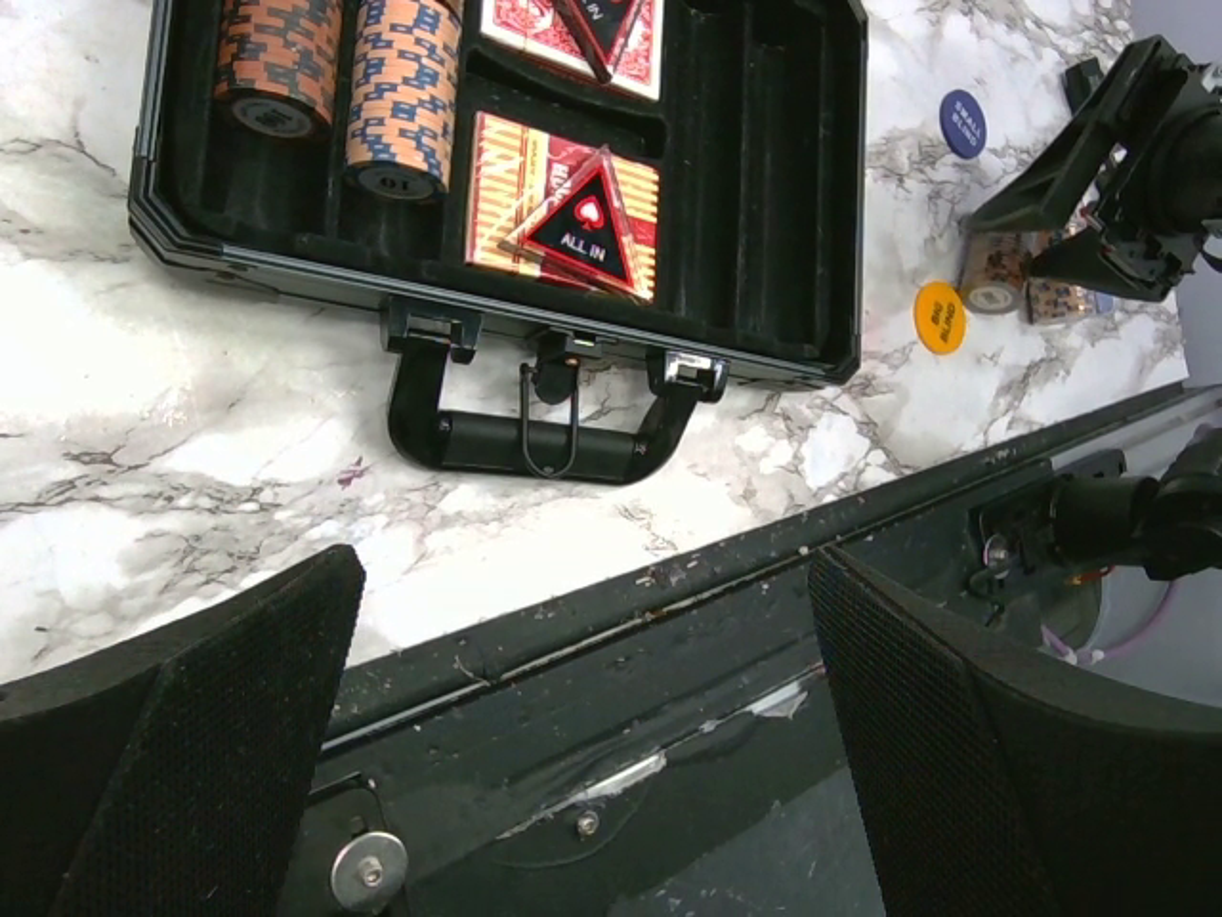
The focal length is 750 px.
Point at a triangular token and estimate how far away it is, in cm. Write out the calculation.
Location: (579, 230)
Opposite edges: (554, 194), (638, 278)
Span in the image = √((638 − 554)² + (278 − 194)²) = 119 px
Actual span ≈ 5.1 cm
Distance from the camera = focal length × actual span / span in the image = 750 × 5.1 / 119 = 32.1 cm
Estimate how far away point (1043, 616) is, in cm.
54.2
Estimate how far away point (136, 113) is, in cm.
27.2
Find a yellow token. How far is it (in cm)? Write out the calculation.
Location: (940, 314)
Opposite edges: (939, 281), (939, 354)
Span in the image = 354 − 281 = 73 px
Actual span ≈ 4.9 cm
Distance from the camera = focal length × actual span / span in the image = 750 × 4.9 / 73 = 50.3 cm
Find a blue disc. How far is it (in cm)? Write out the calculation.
Location: (961, 115)
Opposite edges: (963, 90), (963, 157)
Span in the image = 157 − 90 = 67 px
Actual span ≈ 4.9 cm
Distance from the camera = focal length × actual span / span in the image = 750 × 4.9 / 67 = 54.9 cm
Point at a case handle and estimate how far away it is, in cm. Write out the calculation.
Location: (447, 440)
Opposite edges: (529, 477), (556, 332)
Span in the image = √((556 − 529)² + (477 − 332)²) = 147 px
Actual span ≈ 6.2 cm
Distance from the camera = focal length × actual span / span in the image = 750 × 6.2 / 147 = 31.6 cm
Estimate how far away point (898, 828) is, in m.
0.105
